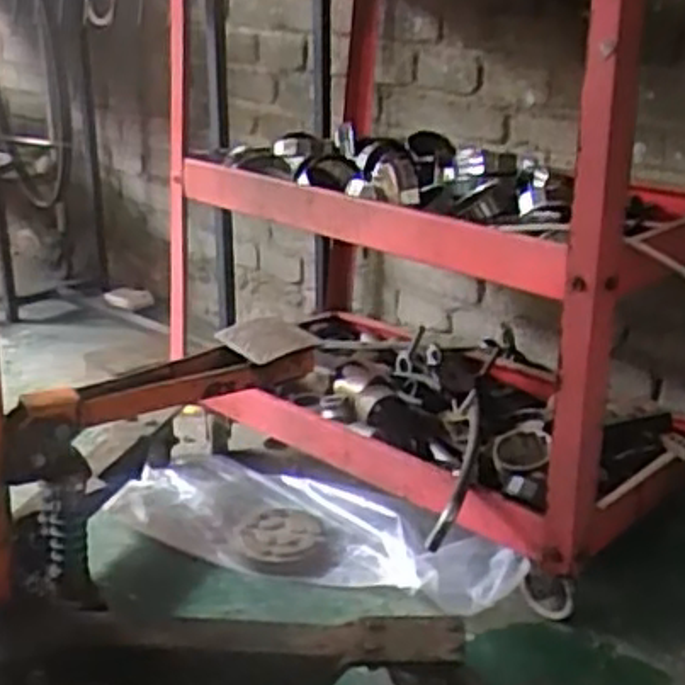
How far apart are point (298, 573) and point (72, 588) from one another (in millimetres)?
271

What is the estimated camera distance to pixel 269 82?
1.740m

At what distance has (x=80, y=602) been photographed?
97.8 cm

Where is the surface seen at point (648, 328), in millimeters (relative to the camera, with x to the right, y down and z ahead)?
(394, -17, 1224)

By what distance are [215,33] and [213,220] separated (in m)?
0.396

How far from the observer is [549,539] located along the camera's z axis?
3.272 feet

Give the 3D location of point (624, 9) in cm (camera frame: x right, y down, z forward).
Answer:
(23.3, -27.5, 78.6)

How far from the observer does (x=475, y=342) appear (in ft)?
4.891

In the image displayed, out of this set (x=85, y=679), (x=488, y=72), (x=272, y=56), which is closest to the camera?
(x=85, y=679)

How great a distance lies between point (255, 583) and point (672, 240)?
609mm

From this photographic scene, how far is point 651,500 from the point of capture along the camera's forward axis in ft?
3.534

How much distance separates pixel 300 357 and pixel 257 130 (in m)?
0.829

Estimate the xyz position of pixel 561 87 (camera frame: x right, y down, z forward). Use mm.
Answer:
(300, -349, 1304)

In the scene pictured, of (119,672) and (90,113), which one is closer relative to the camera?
(119,672)

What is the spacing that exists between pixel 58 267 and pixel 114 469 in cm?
99.5

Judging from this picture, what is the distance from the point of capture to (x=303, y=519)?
4.033ft

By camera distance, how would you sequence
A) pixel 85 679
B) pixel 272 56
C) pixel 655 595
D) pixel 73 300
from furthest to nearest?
pixel 73 300, pixel 272 56, pixel 655 595, pixel 85 679

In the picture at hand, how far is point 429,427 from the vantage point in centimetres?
126.0

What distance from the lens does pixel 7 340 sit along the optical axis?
6.179 feet

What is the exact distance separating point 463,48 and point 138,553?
838 mm

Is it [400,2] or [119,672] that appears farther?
[400,2]

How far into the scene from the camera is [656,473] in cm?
108.9

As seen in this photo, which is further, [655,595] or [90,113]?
[90,113]
